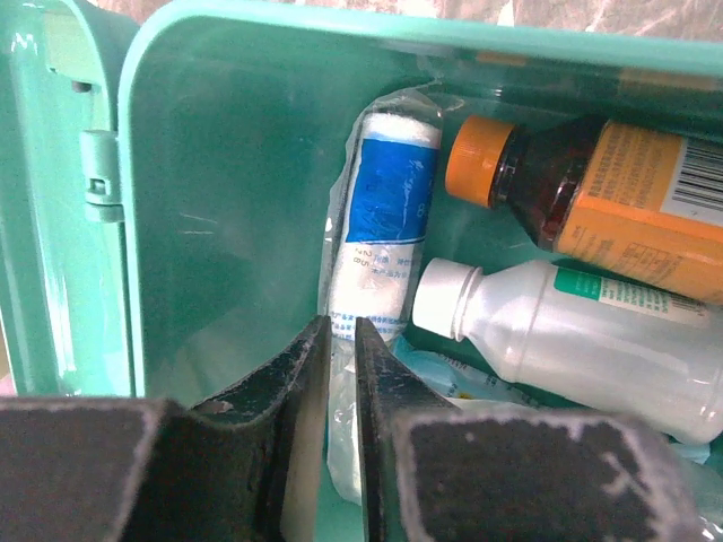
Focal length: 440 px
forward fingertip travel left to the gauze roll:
1.4 inches
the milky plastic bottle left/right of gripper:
right
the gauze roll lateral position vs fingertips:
right by 0.3 inches
